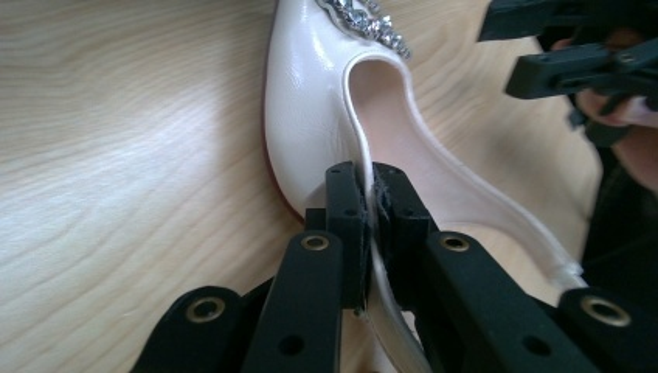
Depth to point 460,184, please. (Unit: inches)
Approx. 5.5in
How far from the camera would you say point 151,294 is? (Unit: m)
Approx. 0.112m
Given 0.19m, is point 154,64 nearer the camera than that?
Yes
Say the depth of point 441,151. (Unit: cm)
Approx. 14.9cm
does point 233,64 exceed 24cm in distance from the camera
No
